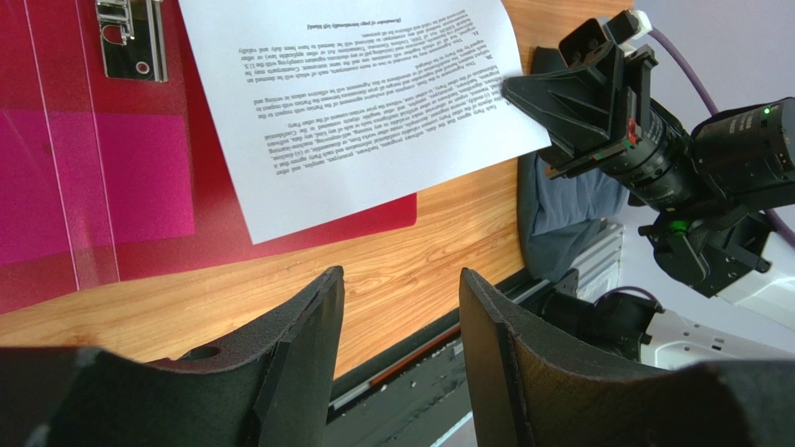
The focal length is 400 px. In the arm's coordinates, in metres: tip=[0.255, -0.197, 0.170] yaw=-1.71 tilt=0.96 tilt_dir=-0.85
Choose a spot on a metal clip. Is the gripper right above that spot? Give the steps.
Metal clip: pixel (131, 20)
Spot straight below the gripper: (236, 218)
Error right in the image ≈ -0.048 m
Error up in the image ≈ 0.111 m
Image right, in the arm's axes = (cos(yaw), sin(yaw)) = (cos(-1.71), sin(-1.71)) = (-0.139, -0.990)
Image up, in the arm's axes = (-sin(yaw), cos(yaw)) = (0.990, -0.139)
Move = error right × image right + error up × image up = -0.048 × (-0.139, -0.990) + 0.111 × (0.990, -0.139) = (0.117, 0.032) m
Target = tip + move = (0.255, -0.197) + (0.117, 0.032) = (0.372, -0.165) m
Distance to move = √(0.117² + 0.032²) = 0.121 m
Lined up (within 0.02 m)? 0.121 ≥ 0.02, so no
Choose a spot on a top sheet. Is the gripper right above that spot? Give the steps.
Top sheet: pixel (360, 109)
Spot straight below the gripper: (236, 218)
Error right in the image ≈ 0.070 m
Error up in the image ≈ 0.071 m
Image right, in the arm's axes = (cos(yaw), sin(yaw)) = (cos(-1.71), sin(-1.71)) = (-0.139, -0.990)
Image up, in the arm's axes = (-sin(yaw), cos(yaw)) = (0.990, -0.139)
Move = error right × image right + error up × image up = 0.070 × (-0.139, -0.990) + 0.071 × (0.990, -0.139) = (0.061, -0.079) m
Target = tip + move = (0.255, -0.197) + (0.061, -0.079) = (0.316, -0.276) m
Distance to move = √(0.061² + (-0.079)²) = 0.100 m
Lined up (within 0.02 m)? 0.100 ≥ 0.02, so no
